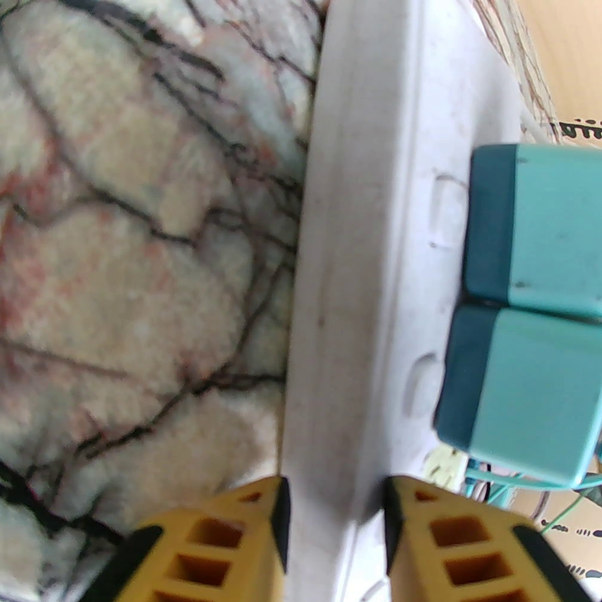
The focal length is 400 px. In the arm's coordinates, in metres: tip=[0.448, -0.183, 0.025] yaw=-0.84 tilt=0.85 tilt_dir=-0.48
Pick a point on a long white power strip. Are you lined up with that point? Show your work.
Long white power strip: at (413, 88)
Spot straight below the gripper: (318, 478)
Gap right in the image ≈ 0.011 m
Gap up in the image ≈ 0.091 m
Image right, in the arm's axes = (cos(yaw), sin(yaw)) = (cos(-0.84), sin(-0.84)) = (0.667, -0.745)
Image up, in the arm's axes = (-sin(yaw), cos(yaw)) = (0.745, 0.667)
Move = gap right * image right + gap up * image up = 0.011 * (0.667, -0.745) + 0.091 * (0.745, 0.667) = (0.075, 0.053) m
New position = tip + move = (0.448, -0.183) + (0.075, 0.053) = (0.523, -0.130) m
Distance to move = sqrt(0.075^2 + 0.053^2) = 0.092 m
Lined up (within 0.02 m)? 0.092 >= 0.02, so no
